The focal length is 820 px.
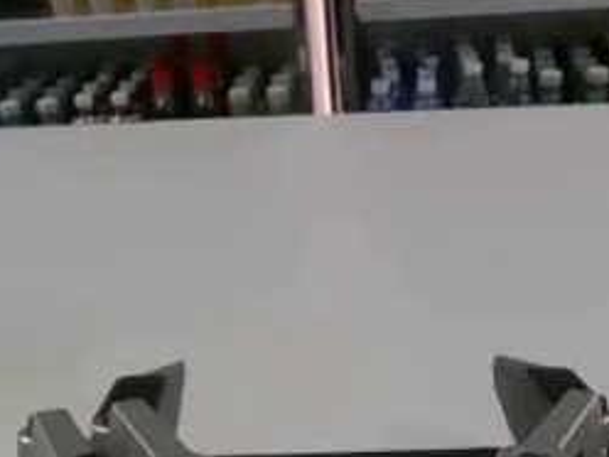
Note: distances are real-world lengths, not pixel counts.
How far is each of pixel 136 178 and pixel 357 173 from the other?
0.502 ft

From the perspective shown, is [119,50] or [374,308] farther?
[119,50]

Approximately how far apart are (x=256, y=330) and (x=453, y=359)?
0.317 feet

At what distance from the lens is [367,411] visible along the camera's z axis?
333 mm

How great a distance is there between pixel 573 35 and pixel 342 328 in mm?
1378

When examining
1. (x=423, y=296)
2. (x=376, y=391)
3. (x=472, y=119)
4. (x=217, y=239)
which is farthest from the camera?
(x=472, y=119)

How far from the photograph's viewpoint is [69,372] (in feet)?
1.240

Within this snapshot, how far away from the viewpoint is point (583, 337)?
0.359 m

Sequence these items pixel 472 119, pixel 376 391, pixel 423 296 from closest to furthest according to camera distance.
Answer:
pixel 376 391, pixel 423 296, pixel 472 119

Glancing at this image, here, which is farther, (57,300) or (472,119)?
(472,119)

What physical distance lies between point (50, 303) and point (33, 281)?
3.0cm

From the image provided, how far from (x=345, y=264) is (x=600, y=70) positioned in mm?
1116

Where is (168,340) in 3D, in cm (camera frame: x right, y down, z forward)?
(-6.5, 5.4, 39.5)

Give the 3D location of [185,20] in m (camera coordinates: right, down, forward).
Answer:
(-0.200, -0.351, 1.416)

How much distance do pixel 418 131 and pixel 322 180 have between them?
3.89 inches

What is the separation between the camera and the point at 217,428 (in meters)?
0.334

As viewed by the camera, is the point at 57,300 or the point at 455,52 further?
the point at 455,52

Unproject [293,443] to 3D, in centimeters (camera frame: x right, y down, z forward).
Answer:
(-0.4, 8.5, 32.0)

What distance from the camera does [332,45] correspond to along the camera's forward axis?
1355 mm

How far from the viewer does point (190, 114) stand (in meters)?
1.523

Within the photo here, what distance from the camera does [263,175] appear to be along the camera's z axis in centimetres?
55.5

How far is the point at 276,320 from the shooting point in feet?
1.310

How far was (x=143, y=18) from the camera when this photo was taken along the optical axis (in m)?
1.418
